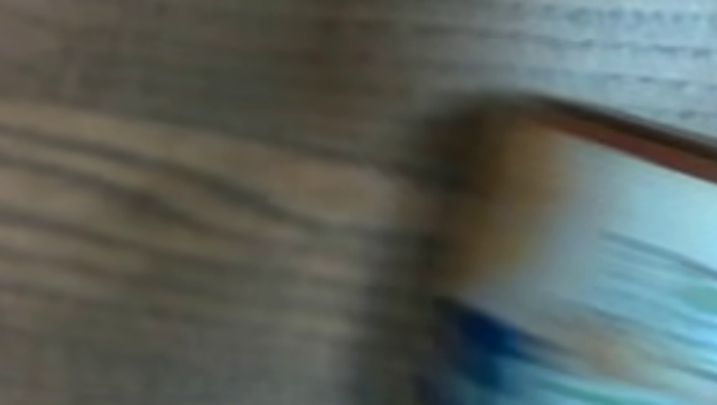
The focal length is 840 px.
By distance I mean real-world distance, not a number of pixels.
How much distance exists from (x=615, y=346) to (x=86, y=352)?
108 mm

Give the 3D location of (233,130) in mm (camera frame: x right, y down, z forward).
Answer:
(-21, -13, 155)

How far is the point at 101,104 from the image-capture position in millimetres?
157

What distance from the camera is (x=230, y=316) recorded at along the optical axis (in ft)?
0.525

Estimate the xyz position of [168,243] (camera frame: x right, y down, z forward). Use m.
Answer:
(-0.033, 0.007, 0.159)

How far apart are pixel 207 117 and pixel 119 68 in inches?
0.67

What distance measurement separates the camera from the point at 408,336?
15.7cm

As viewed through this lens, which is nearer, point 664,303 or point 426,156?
point 664,303

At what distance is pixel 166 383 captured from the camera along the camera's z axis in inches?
6.44

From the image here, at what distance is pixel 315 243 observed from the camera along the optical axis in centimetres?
15.6

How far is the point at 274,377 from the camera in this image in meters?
0.161

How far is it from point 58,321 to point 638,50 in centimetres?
11.5

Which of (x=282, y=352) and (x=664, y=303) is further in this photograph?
(x=282, y=352)

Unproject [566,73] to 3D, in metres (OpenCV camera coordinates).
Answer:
(0.037, -0.023, 0.145)

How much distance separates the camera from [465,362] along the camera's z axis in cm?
10.0

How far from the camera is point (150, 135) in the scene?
0.157 meters

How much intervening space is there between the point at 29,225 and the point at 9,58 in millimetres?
29

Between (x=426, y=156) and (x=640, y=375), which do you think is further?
(x=426, y=156)

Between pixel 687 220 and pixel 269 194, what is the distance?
86 mm

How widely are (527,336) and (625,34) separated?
0.237 ft

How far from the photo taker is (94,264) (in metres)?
0.162
